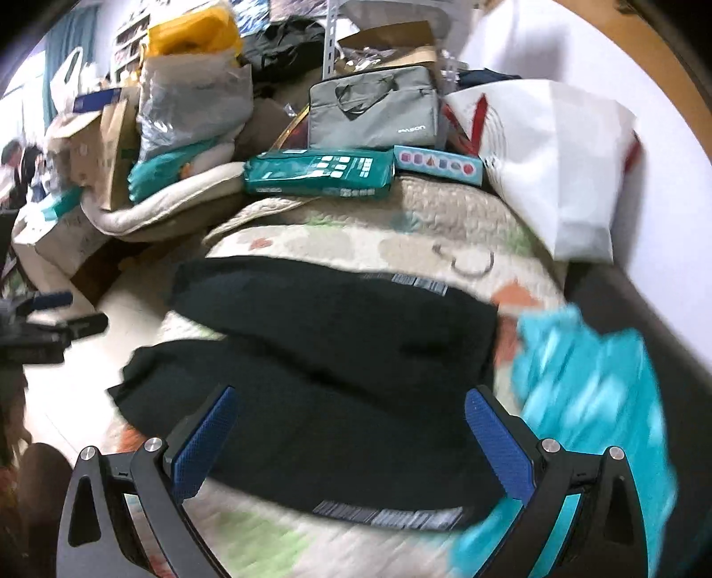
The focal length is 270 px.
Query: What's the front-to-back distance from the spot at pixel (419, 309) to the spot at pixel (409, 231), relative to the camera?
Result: Around 200 millimetres, I think.
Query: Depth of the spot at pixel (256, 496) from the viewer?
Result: 210 millimetres from the camera.
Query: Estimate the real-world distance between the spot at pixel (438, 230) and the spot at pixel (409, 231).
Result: About 60 millimetres.
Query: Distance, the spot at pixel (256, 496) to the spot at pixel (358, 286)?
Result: 284 millimetres or so.
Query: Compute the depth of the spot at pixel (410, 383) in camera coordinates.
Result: 285 millimetres.
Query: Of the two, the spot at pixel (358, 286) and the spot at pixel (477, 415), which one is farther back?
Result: My answer is the spot at pixel (358, 286).
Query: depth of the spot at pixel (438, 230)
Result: The depth is 519 millimetres.
